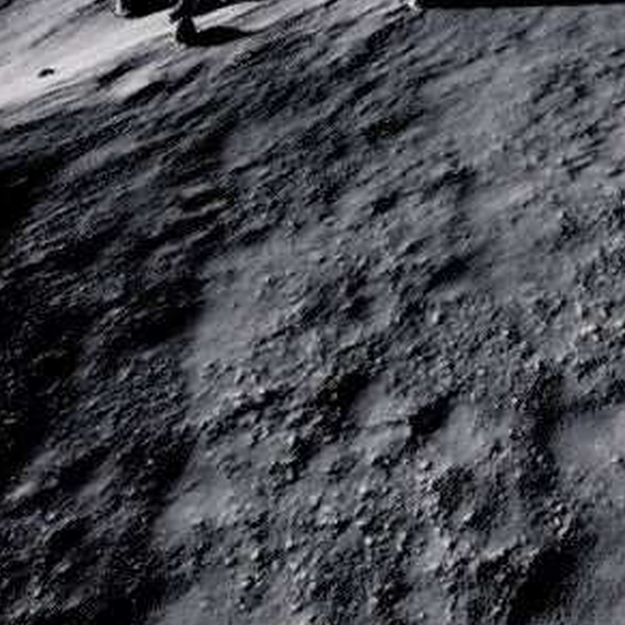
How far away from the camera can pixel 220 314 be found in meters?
9.70

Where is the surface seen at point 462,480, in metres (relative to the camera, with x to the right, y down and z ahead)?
(1.44, 1.58, 6.99)

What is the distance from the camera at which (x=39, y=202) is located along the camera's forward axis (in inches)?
527

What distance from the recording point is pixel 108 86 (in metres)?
18.3

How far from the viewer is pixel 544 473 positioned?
683 cm

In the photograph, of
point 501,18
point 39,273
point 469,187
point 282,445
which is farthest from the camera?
point 501,18

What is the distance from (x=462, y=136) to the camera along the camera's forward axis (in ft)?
37.4

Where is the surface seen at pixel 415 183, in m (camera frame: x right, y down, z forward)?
(1.60, -2.06, 10.75)

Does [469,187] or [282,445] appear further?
[469,187]

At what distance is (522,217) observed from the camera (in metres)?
9.50

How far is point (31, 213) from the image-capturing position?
1308cm

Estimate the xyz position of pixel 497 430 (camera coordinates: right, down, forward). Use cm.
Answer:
(185, 116, 728)

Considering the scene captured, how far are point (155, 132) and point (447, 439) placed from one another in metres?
10.3

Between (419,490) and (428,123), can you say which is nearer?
(419,490)

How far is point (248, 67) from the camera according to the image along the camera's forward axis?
16252 mm

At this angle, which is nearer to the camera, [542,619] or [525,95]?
[542,619]

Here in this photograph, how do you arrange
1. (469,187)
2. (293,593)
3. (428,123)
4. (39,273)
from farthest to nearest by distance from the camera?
(428,123)
(39,273)
(469,187)
(293,593)

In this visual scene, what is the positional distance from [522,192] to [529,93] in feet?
9.60

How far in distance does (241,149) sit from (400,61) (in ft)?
13.1

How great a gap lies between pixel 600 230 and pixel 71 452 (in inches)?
281

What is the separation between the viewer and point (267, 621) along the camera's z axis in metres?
6.49

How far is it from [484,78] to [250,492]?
898cm

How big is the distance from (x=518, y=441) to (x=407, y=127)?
6.73 metres
